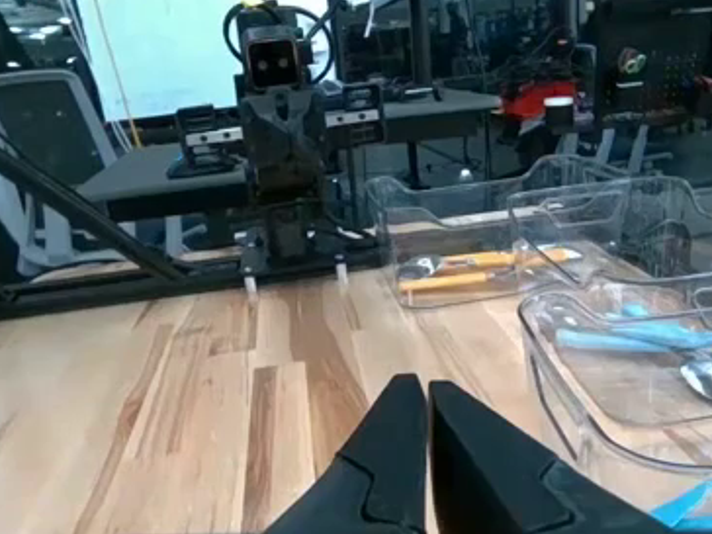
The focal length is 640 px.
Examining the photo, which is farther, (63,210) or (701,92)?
(701,92)

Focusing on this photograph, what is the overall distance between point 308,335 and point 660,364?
0.31 metres

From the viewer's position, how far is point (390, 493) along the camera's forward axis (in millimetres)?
64

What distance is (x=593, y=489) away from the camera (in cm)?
6.6

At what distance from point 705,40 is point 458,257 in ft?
6.67

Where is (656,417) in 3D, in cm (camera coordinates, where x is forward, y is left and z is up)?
(40.9, -20.0, -10.1)

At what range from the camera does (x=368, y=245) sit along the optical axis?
797 mm

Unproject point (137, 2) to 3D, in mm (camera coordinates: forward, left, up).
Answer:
(2992, 1008, 1220)

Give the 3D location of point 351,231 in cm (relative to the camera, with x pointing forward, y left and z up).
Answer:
(80.9, 0.5, 4.4)

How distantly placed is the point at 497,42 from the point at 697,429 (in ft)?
11.80

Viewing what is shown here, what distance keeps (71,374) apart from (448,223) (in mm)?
434

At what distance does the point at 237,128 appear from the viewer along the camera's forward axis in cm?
59.1

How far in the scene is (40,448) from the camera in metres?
0.46

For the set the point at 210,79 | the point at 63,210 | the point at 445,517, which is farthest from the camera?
the point at 210,79

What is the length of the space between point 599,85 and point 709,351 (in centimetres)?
202.9

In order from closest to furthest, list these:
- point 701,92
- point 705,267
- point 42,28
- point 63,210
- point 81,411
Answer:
point 81,411
point 705,267
point 63,210
point 701,92
point 42,28

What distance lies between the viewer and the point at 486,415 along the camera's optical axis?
8.7cm

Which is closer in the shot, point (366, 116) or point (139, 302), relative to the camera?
point (366, 116)

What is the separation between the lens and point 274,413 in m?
0.47

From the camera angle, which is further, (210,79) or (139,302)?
(210,79)

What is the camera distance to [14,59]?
3472mm

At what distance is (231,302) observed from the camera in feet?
2.34

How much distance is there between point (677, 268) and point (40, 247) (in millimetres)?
2223
